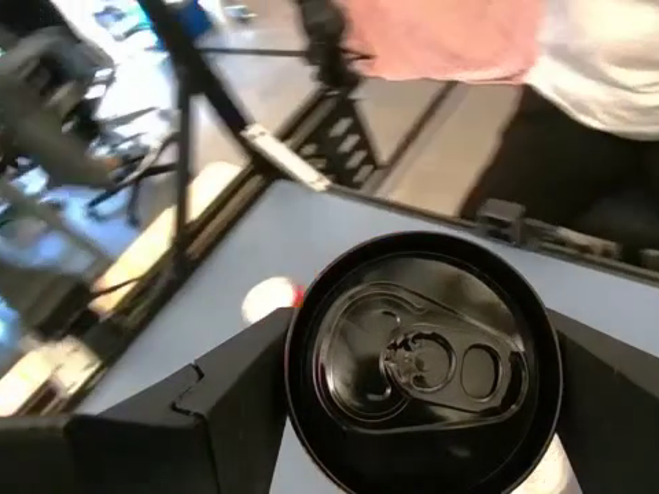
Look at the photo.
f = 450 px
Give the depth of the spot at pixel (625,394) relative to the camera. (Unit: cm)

6.6 centimeters

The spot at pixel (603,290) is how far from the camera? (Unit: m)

0.449 meters

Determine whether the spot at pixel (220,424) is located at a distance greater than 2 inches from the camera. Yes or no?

Yes

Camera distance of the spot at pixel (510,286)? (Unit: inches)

3.6 inches

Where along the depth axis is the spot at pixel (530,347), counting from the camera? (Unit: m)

0.087 meters

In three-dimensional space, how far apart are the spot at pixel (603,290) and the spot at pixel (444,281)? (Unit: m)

0.447 meters

